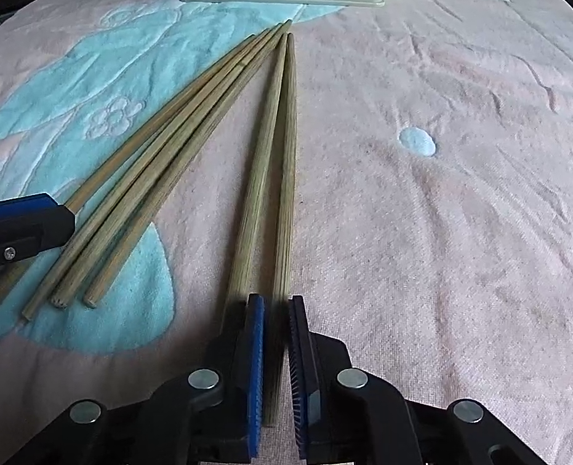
How much distance separates the camera from pixel column 137, row 209 (cm)?
About 15.8cm.
I want to know how far pixel column 30, row 217 is from the camera. I need it in cm.
About 12.7cm.
Compared with pixel column 154, row 208, is pixel column 368, row 72 closer to the camera?
No.
What's the 3D distance pixel column 137, row 209 to pixel column 0, row 397 (cm)?
About 10.3cm.
Tell me how far into the scene pixel column 64, row 291 sits, measured from the camera. I need it in cm.
About 13.2cm.
Does pixel column 0, row 397 fall at a range of less than 20cm from the camera?
Yes.
Tell me how far into the scene pixel column 231, row 219 sits, measured from the camera. I need it in cm.
About 15.5cm.
